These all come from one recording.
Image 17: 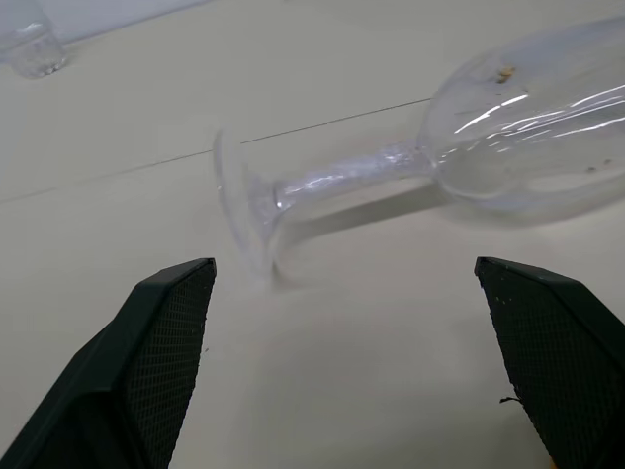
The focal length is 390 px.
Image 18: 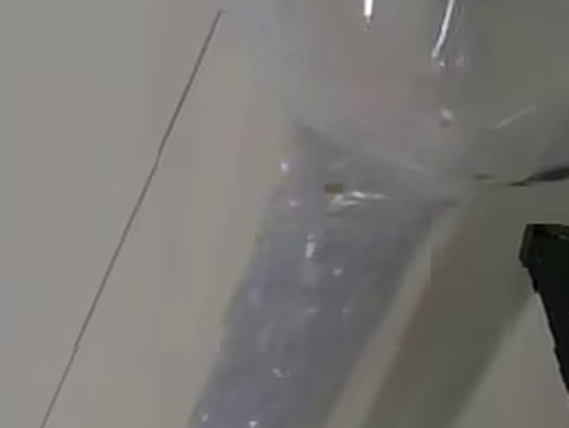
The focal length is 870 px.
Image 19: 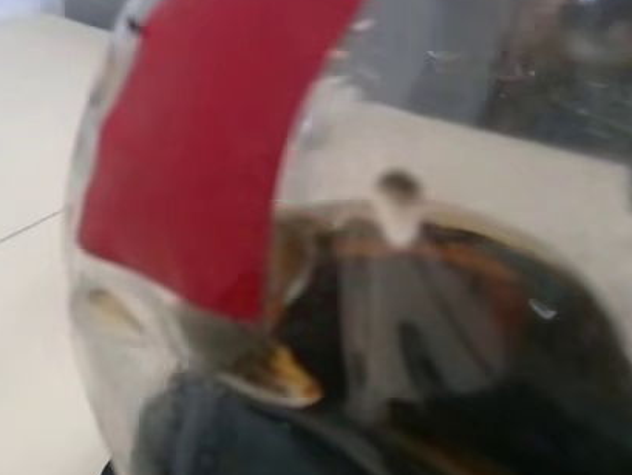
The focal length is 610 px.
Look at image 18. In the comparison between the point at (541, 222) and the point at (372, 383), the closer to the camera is the point at (541, 222).
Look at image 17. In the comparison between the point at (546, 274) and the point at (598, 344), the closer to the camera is the point at (598, 344).
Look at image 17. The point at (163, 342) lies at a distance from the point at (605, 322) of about 8 cm.
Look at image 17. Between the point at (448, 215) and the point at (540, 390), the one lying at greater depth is the point at (448, 215).
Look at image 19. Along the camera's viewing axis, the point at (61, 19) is 77 cm out.
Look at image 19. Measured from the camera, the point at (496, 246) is 11 cm away.
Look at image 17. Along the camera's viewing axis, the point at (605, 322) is 7 cm out.
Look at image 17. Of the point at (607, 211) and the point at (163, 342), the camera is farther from the point at (607, 211).
